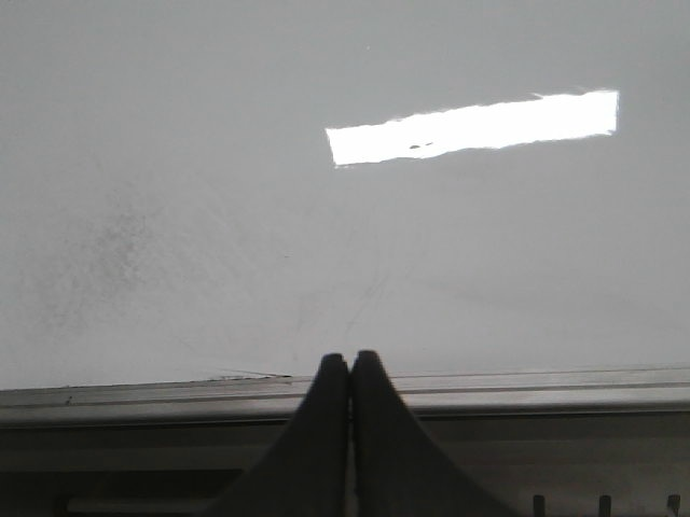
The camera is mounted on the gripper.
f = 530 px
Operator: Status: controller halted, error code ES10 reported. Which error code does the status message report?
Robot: ES10
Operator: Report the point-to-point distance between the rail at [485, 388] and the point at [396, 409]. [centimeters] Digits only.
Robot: 19.0
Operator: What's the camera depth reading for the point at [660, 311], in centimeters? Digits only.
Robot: 26.0
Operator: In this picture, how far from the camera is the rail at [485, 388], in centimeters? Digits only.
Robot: 26.4
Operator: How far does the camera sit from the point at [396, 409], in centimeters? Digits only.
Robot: 8.8
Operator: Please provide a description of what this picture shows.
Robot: The picture shows a plain, pale grey surface with a bright rectangular patch and a dark smudge, bordered below by a metallic-looking strip, with dark gripper fingers at the bottom centre.
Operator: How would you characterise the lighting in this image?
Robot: The lighting is dim overall, apart from one overexposed bright patch.
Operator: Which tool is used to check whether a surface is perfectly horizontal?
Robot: A spirit level
